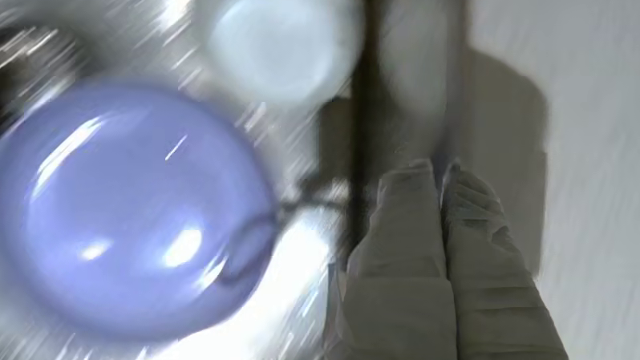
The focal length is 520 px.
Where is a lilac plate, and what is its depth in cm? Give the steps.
Location: (127, 206)
Endpoints: (0, 153), (264, 270)
Size in pixels = √((264 - 0)² + (270 - 153)²) = 289 px
Real size ≈ 20.0 cm
Distance = focal length × real size / size in pixels = 520 × 20.0 / 289 = 36.0 cm
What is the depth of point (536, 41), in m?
0.228
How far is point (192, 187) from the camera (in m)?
0.391
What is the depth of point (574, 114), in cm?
23.5
